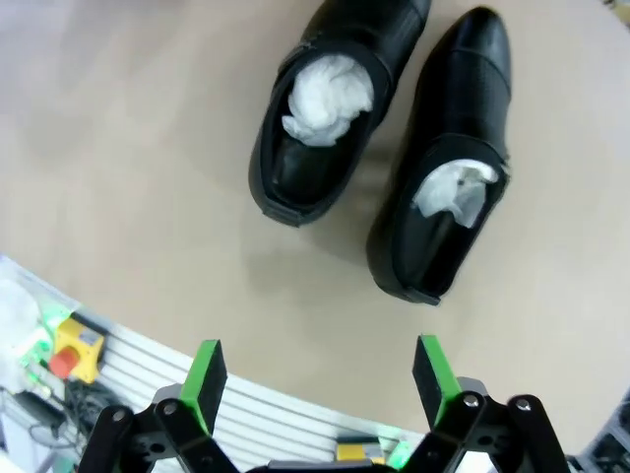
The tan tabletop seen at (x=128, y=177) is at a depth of 31 centimeters.
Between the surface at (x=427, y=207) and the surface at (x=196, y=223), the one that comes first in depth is the surface at (x=427, y=207).
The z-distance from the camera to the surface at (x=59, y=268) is 33 centimeters.
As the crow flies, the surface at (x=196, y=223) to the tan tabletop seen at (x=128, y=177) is 8 centimeters.
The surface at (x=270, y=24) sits 28 centimeters from the camera.
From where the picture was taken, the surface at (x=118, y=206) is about 31 centimeters away.
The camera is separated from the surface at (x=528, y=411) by 8 centimeters.
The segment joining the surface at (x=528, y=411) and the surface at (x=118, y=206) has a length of 35 centimeters.
